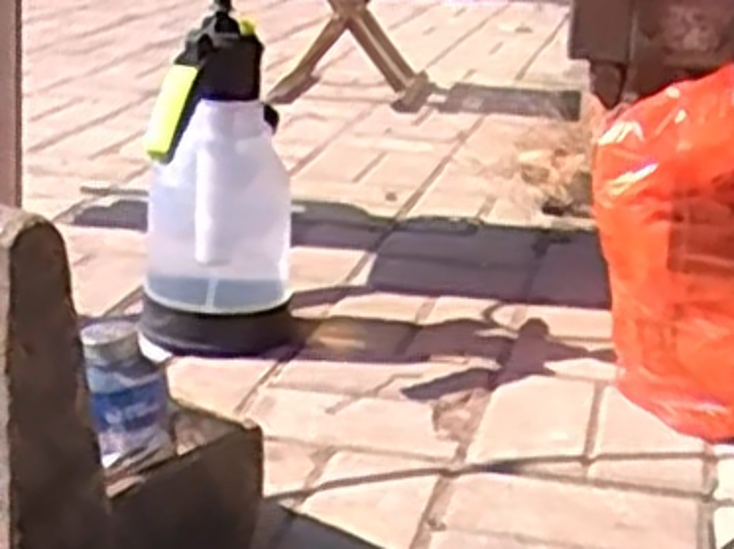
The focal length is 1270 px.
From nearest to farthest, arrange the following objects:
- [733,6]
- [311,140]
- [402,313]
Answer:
[402,313] → [733,6] → [311,140]

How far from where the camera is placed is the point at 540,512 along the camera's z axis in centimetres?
94.0

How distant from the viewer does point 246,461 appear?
0.846 meters

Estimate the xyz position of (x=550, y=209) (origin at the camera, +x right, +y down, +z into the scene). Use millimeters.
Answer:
(244, -87, 1687)

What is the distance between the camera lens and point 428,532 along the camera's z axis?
91.3cm

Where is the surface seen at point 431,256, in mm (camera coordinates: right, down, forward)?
(78, -21, 1525)

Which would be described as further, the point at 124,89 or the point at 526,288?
the point at 124,89

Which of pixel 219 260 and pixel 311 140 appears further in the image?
pixel 311 140

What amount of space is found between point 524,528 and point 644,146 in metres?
0.336

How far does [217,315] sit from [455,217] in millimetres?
551

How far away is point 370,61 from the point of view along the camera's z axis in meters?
2.401

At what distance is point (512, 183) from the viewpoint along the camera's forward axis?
1781 mm

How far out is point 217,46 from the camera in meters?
1.162

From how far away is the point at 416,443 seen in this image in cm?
104.3

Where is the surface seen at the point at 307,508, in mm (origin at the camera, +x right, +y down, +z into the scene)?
(-44, 175, 940)

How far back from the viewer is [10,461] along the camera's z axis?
0.667 meters

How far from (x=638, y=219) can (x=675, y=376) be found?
5.37 inches

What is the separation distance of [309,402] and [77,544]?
407 mm

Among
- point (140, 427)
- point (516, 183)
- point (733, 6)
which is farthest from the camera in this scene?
point (516, 183)

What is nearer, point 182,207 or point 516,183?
point 182,207

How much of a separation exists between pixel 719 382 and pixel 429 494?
26.9 centimetres

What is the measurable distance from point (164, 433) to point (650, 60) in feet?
3.409

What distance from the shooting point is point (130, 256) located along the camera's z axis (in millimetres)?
1391
